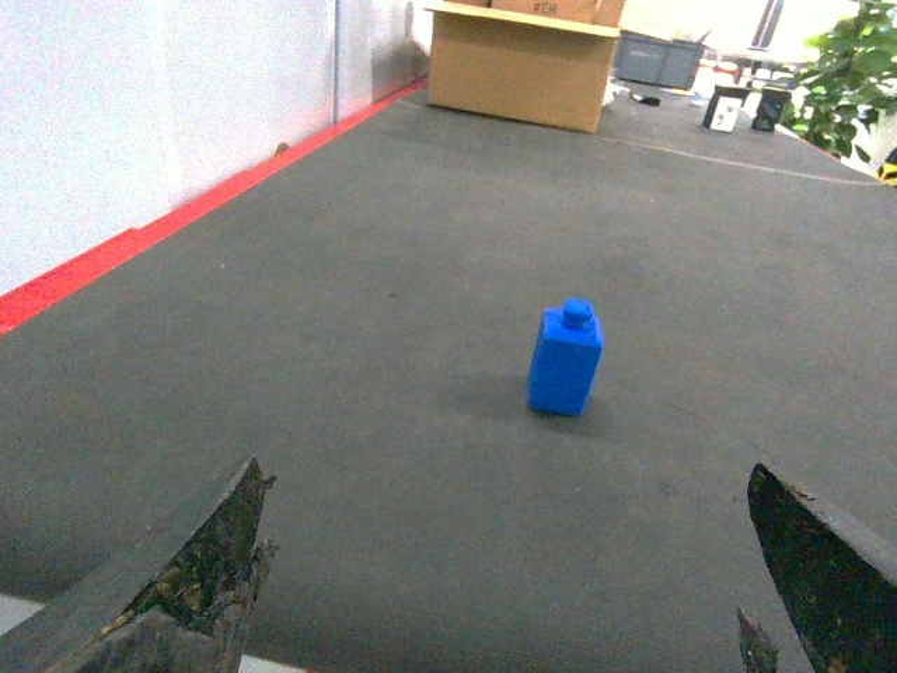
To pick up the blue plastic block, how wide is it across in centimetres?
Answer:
5.0
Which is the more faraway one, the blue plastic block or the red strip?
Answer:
red strip
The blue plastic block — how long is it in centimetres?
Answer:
9.4
